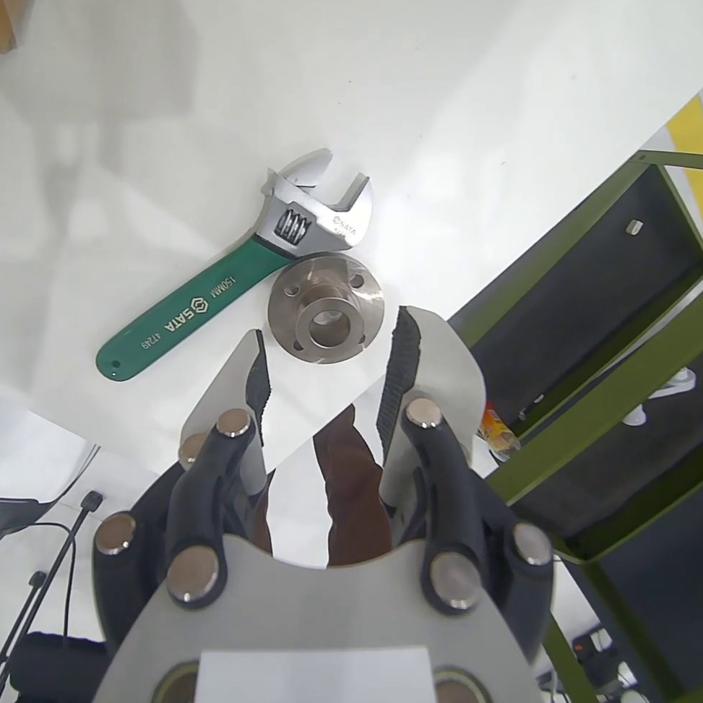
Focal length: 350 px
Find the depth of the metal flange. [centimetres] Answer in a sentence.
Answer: The camera is separated from the metal flange by 14.7 centimeters.
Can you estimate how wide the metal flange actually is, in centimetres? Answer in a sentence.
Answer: The metal flange is roughly 5.4 centimeters across.
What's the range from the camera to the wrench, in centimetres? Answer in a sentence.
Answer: The distance between the lens and the wrench is 15.7 centimeters.
